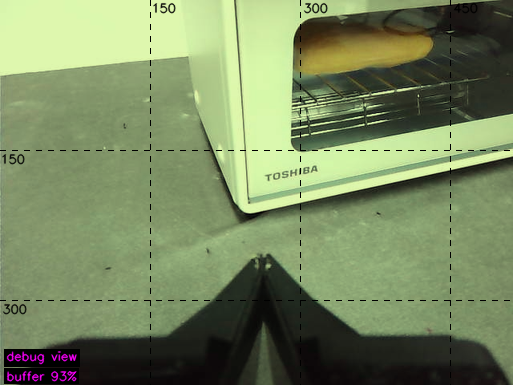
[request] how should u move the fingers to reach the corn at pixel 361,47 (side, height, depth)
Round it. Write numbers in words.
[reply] eight centimetres to the right, eight centimetres up and twenty-four centimetres forward
